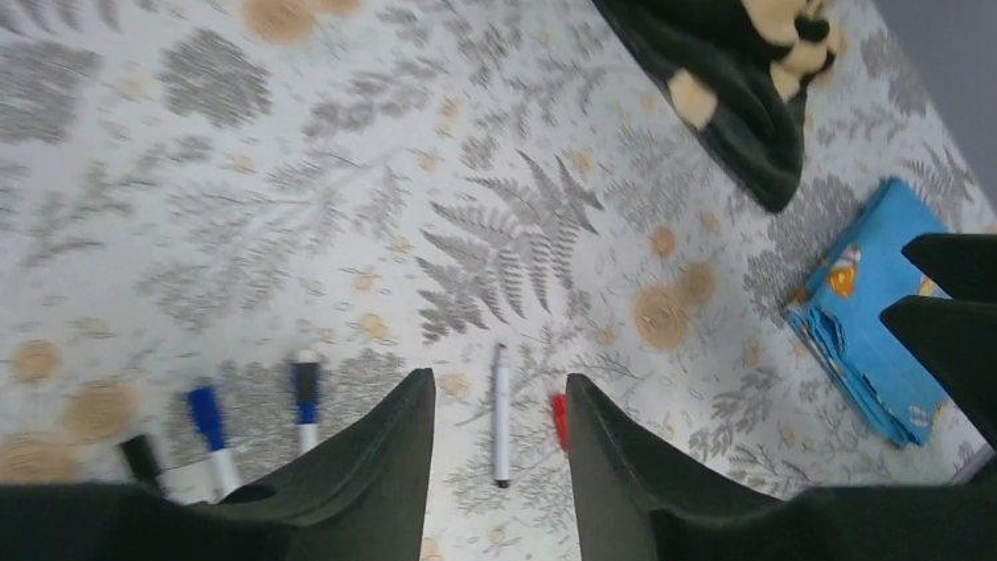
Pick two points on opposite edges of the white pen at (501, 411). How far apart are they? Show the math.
Actual size ≈ 8.5 cm
Opposite edges: (501, 344), (501, 487)
Size in the image = 487 - 344 = 143 px
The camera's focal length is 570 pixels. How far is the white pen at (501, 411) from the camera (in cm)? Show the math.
Distance from the camera = focal length × actual size / size in the image = 570 × 8.5 / 143 = 33.9 cm
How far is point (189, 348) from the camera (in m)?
0.30
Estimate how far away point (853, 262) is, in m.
0.42
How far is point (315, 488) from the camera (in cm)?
7.4
